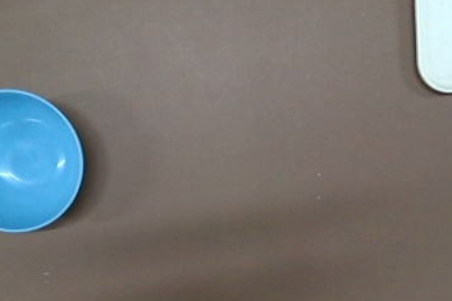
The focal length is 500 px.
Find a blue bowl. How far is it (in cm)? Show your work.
Location: (12, 160)
Edges: (11, 90), (11, 231)
Span in the image = 231 − 90 = 141 px
True span ≈ 13.4 cm
Depth = focal length × true span / span in the image = 500 × 13.4 / 141 = 47.5 cm
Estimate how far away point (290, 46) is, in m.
0.51
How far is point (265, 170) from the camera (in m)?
0.52
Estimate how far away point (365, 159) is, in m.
0.52
